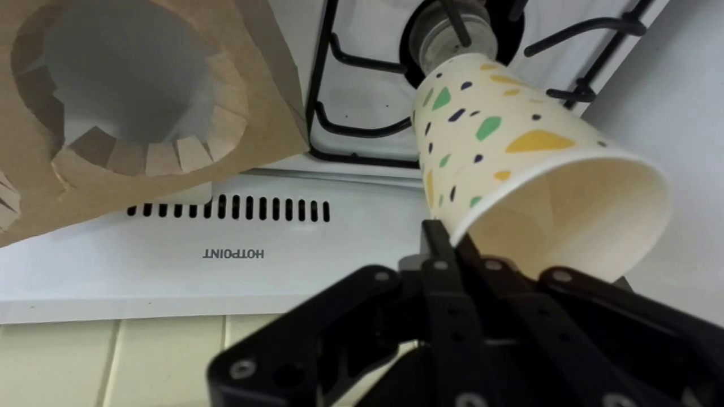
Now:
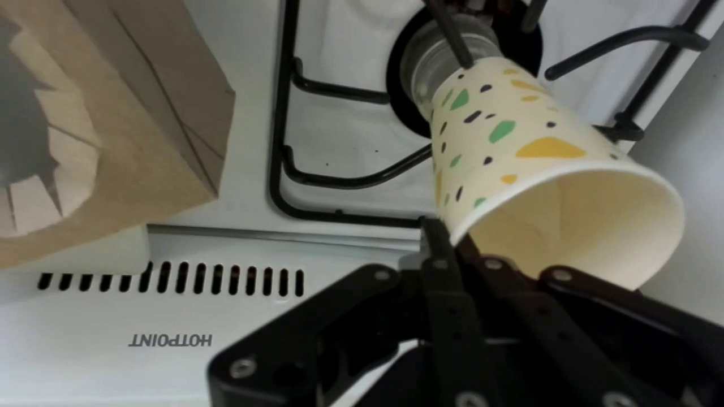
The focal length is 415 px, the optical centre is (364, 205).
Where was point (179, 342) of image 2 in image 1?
[239, 255]
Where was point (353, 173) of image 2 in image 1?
[368, 124]
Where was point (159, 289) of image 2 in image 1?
[219, 216]
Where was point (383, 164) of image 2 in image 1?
[391, 119]
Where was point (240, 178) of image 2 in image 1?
hidden
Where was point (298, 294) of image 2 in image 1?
[326, 220]
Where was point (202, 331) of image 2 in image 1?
[256, 247]
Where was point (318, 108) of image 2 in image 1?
[344, 71]
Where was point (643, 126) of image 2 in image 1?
[597, 91]
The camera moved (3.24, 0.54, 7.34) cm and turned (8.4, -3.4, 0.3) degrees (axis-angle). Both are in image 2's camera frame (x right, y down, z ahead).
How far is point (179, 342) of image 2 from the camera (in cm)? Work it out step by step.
Match in image 1: (239, 255)
Lens distortion: small
With the camera's turn undone = (239, 255) rotated by (-8.4, 3.4, -0.3) degrees = (263, 318)
Parallax in x = 263 - 179 = 84 px
Pixels from centre = 263 - 364 = -101 px
Depth = (focal length * move right - pixels from centre * move ahead) / parallax = (415 * 3.24 - (-101) * 7.34) / 84 = (1344.6 - (-741.34)) / 84 = 2085.94 / 84 = 24.8 cm
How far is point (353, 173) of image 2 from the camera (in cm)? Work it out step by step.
Match in image 1: (368, 124)
Lens distortion: small
With the camera's turn undone = (368, 124) rotated by (-8.4, 3.4, -0.3) degrees = (392, 186)
Parallax in x = 392 - 353 = 39 px
Pixels from centre = 392 - 364 = 28 px
Depth = (focal length * move right - pixels from centre * move ahead) / parallax = (415 * 3.24 - 28 * 7.34) / 39 = (1344.6 - 205.52) / 39 = 1139.08 / 39 = 29.2 cm
